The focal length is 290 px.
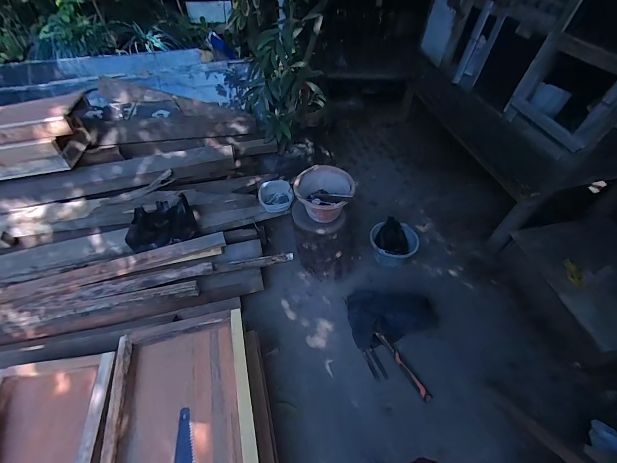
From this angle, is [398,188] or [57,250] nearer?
[57,250]

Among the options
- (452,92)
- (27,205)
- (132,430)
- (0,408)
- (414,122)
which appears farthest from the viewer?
(414,122)

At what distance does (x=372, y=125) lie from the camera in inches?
99.20

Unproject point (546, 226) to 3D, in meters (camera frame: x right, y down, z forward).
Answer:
(1.251, -0.025, 1.544)

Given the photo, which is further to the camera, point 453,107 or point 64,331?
point 453,107

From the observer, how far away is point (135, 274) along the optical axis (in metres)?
1.294

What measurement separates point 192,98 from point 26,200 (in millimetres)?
1008

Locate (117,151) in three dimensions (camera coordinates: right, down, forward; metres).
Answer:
(-0.955, -0.400, 1.471)

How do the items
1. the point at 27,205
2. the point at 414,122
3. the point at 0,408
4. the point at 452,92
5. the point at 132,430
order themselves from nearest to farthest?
1. the point at 132,430
2. the point at 0,408
3. the point at 27,205
4. the point at 452,92
5. the point at 414,122

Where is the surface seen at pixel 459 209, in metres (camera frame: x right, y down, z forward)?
(0.888, -0.128, 1.733)

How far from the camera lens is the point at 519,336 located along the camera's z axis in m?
1.371

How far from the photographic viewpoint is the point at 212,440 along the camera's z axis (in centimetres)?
86.5

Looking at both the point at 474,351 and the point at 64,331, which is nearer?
the point at 64,331

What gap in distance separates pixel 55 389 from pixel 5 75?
1793mm

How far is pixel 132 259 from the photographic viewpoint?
51.05 inches

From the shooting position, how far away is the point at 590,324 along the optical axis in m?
1.191

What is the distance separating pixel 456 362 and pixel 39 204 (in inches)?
83.85

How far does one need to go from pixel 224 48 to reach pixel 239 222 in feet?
5.032

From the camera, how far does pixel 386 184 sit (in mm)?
2058

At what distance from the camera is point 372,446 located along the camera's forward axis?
1.108m

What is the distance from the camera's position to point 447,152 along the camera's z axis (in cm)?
191.4

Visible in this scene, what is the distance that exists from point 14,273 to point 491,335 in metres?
2.234

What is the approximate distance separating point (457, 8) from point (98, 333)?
2.422m
